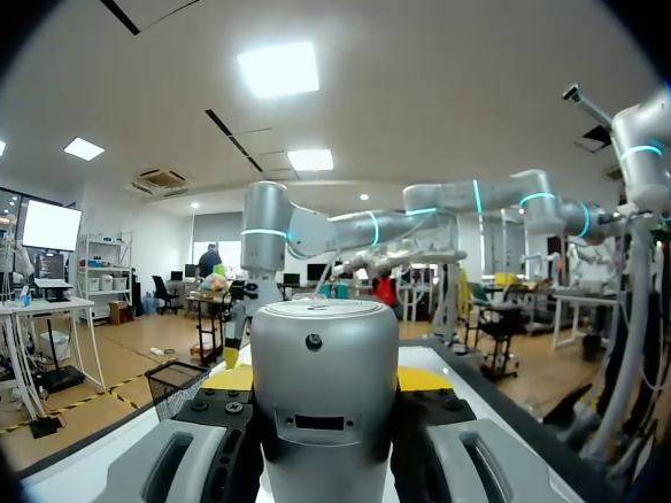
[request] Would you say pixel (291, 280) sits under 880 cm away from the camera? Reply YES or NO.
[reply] YES
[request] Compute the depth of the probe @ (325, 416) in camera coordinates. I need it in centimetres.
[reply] The probe @ (325, 416) appears at a camera distance of 6.3 cm.
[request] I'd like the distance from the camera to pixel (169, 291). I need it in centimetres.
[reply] The distance from the camera to pixel (169, 291) is 449.8 cm.
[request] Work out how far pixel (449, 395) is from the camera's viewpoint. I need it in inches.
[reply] Pixel (449, 395) appears at a camera distance of 2.7 in.
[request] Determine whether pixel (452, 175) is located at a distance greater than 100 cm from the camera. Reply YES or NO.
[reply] YES
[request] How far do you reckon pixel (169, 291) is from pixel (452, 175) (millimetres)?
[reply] The segment joining pixel (169, 291) and pixel (452, 175) has a length of 6141 mm.
